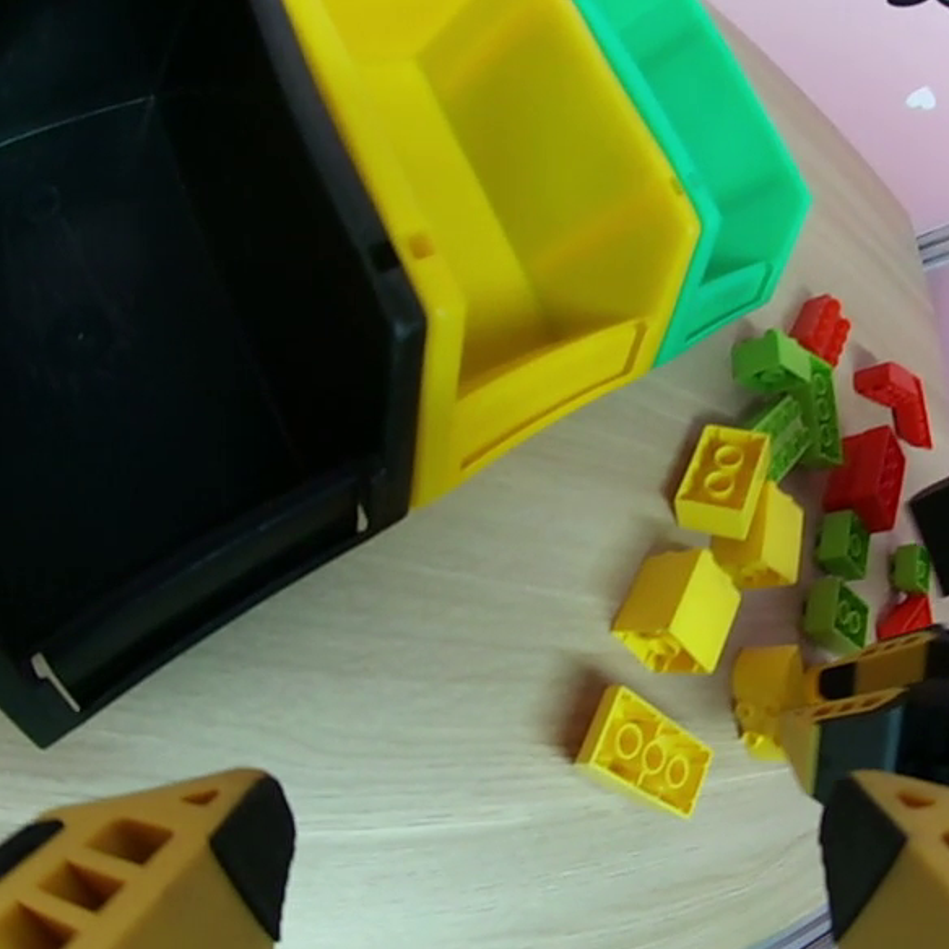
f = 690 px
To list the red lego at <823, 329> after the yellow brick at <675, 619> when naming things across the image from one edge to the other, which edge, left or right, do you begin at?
left
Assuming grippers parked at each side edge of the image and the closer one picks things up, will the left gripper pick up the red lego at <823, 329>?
no
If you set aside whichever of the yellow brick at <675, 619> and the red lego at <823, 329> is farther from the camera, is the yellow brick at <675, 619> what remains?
yes
